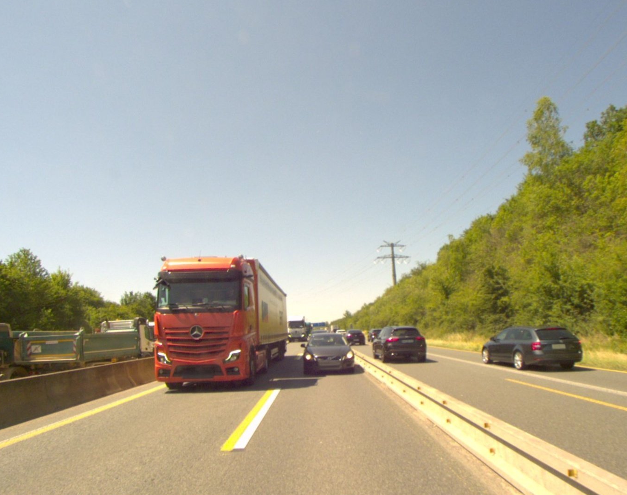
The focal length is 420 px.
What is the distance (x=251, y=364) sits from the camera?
11.9 meters

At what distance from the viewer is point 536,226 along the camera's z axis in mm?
35549

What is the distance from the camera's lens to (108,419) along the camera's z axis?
8.22 m

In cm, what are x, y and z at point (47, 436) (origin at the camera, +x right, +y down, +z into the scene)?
(-464, 326, 685)

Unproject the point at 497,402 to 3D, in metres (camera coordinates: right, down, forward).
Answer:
(3.89, 3.27, 8.42)

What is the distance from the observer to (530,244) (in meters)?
32.8

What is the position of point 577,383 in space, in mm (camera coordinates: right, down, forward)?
(7101, 3645, 10811)

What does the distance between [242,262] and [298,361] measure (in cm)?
1164

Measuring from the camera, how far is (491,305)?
29769 millimetres

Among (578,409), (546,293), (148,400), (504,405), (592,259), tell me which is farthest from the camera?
(546,293)

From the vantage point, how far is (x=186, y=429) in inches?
276

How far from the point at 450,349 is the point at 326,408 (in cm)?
2212

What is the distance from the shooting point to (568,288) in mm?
21532

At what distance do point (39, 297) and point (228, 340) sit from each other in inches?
1849

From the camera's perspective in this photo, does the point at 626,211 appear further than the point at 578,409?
Yes

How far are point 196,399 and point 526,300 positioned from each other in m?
22.5

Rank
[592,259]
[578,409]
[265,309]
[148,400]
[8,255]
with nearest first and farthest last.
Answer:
[578,409] → [148,400] → [265,309] → [592,259] → [8,255]

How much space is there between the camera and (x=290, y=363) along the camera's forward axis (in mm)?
20881

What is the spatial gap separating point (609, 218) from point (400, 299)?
45.9m

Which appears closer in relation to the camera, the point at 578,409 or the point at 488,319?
the point at 578,409

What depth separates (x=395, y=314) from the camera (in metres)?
70.4

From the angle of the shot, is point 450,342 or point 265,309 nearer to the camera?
point 265,309

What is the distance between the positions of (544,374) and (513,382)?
1.71m
